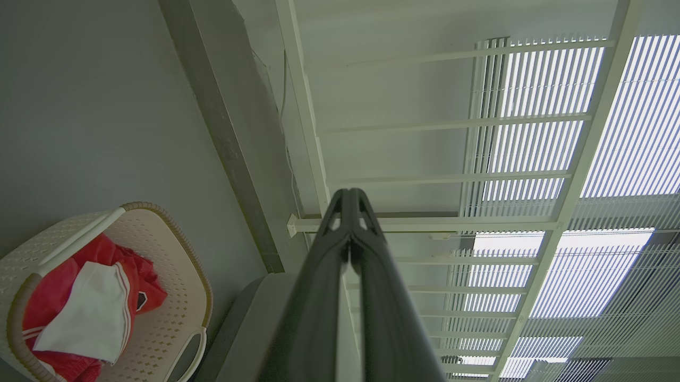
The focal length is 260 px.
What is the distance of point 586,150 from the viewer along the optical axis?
728 millimetres

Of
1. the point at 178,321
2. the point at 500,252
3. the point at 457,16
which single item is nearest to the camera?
the point at 178,321

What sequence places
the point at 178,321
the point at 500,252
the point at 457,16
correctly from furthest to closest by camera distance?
the point at 500,252 → the point at 457,16 → the point at 178,321

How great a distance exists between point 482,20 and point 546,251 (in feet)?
2.789

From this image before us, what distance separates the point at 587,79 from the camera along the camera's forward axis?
2.459ft

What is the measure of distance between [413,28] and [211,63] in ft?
2.008

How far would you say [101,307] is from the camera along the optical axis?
0.360 meters

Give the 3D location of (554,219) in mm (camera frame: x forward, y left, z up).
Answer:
(886, -761, -131)

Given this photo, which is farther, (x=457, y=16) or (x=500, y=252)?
(x=500, y=252)

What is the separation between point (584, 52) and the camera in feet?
2.406

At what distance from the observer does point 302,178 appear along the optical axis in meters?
1.155

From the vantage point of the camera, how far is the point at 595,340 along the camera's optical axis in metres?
1.383

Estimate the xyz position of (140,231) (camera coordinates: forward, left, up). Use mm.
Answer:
(416, 324, -79)

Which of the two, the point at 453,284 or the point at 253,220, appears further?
the point at 453,284

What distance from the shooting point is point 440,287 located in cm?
120.8

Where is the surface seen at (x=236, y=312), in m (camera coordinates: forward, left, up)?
(0.688, 0.274, -0.348)

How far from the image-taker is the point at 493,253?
109.1 cm

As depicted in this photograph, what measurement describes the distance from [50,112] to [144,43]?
24.5 cm

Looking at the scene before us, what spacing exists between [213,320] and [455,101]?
1.046 meters

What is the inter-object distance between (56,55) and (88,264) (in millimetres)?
320

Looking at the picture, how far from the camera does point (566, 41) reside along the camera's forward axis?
0.742 m

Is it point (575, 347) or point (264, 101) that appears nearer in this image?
point (264, 101)

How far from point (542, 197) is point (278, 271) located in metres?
1.059
